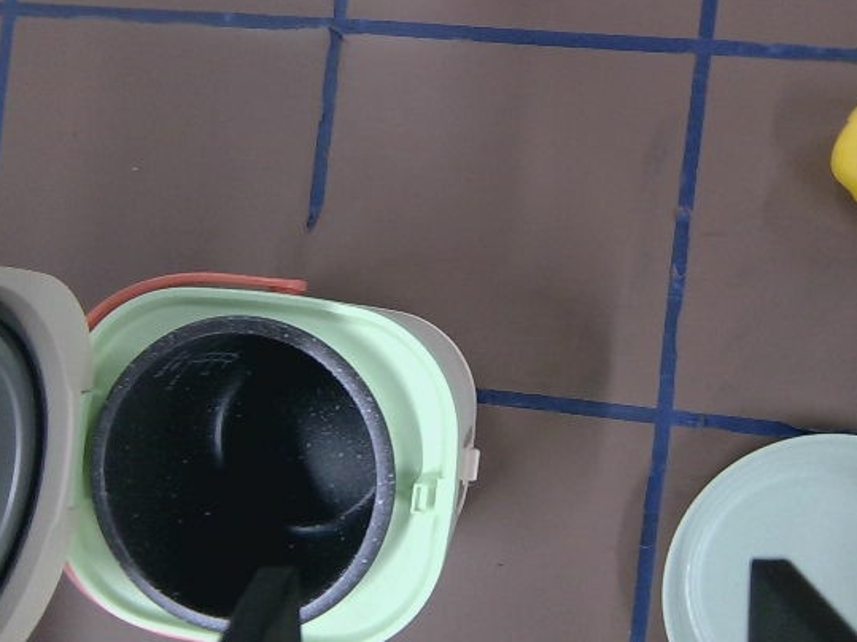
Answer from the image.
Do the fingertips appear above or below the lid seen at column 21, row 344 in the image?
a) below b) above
a
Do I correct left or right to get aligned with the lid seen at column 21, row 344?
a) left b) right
a
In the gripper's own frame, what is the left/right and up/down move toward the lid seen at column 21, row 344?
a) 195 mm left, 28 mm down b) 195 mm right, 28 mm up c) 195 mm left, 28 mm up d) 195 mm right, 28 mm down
c
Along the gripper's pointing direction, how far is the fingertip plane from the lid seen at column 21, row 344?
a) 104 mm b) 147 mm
b
